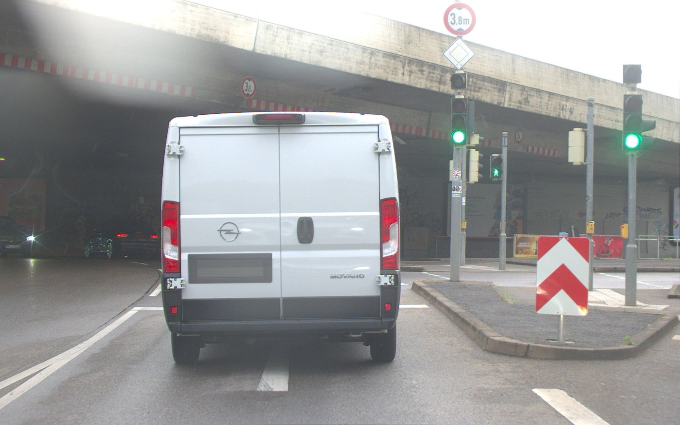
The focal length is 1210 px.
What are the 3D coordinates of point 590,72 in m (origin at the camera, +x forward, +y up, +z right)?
(42.00, 4.66, 8.74)

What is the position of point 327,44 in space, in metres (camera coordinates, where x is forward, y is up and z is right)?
(31.34, 4.21, -0.26)

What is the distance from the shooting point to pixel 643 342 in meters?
12.0

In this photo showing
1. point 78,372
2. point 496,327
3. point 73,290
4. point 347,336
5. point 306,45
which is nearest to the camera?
point 347,336

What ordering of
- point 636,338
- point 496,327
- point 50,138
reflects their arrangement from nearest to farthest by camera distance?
point 636,338
point 496,327
point 50,138

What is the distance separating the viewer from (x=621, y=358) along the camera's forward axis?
11260 millimetres

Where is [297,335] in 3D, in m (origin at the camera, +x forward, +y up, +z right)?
(9.78, -1.02, -0.33)

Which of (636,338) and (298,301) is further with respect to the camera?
(636,338)

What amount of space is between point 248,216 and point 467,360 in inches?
116

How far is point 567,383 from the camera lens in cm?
984

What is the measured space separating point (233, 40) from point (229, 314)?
19.7 meters

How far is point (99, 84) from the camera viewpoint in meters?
29.8

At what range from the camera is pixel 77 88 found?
31038 mm

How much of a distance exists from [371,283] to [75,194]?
5060 cm

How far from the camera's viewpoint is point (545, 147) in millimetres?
44802

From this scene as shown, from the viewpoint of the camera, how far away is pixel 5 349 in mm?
11993

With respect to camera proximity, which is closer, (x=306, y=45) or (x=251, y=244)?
(x=251, y=244)

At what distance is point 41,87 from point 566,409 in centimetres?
2502

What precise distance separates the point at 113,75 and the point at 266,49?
376 cm

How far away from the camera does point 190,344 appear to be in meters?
10.2

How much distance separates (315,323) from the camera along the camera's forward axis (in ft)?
32.3

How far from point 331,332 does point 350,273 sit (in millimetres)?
498

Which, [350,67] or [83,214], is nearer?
[350,67]
